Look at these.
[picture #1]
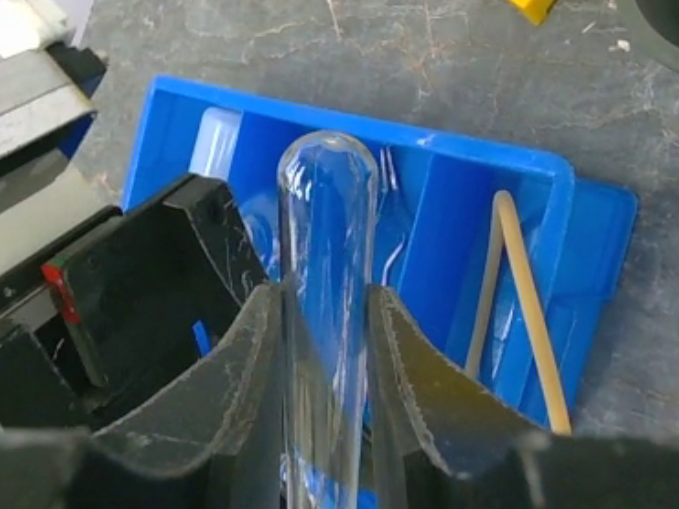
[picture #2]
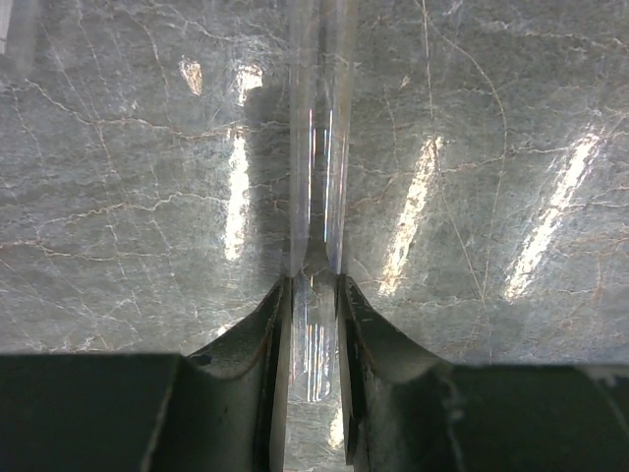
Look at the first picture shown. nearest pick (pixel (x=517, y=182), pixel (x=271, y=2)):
pixel (x=517, y=182)
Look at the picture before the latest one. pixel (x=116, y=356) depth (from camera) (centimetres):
21.8
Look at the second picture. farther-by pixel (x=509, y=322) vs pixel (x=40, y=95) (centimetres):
4.9
